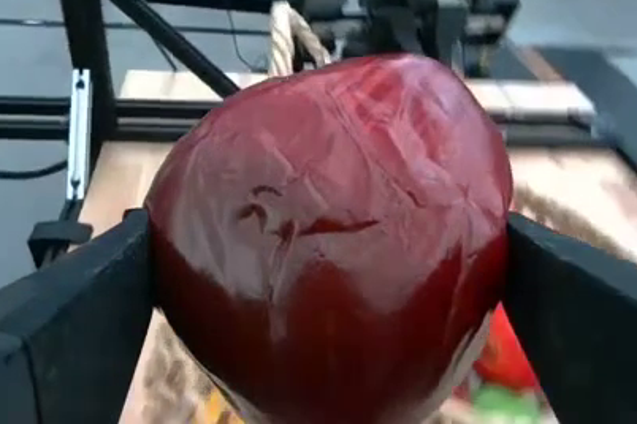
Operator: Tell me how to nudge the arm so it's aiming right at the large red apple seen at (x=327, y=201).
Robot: left 0.4 centimeters, up 1.7 centimeters
